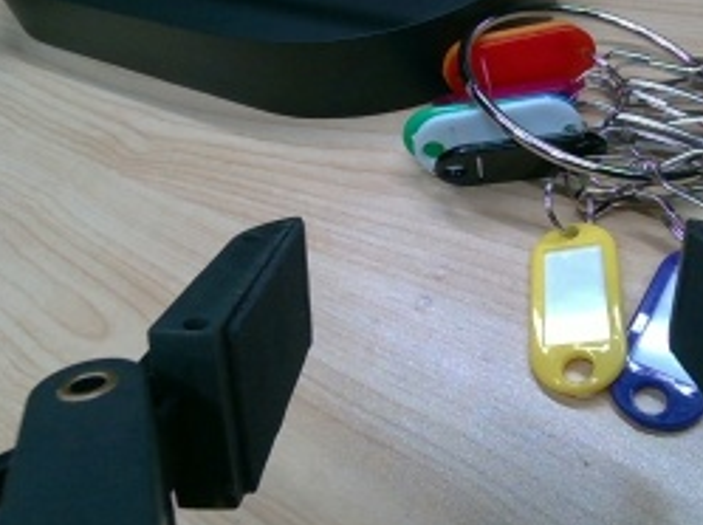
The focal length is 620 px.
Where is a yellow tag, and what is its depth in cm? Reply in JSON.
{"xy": [577, 337], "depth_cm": 13.7}
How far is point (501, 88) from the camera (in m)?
0.200
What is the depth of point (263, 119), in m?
0.220
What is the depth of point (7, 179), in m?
0.217
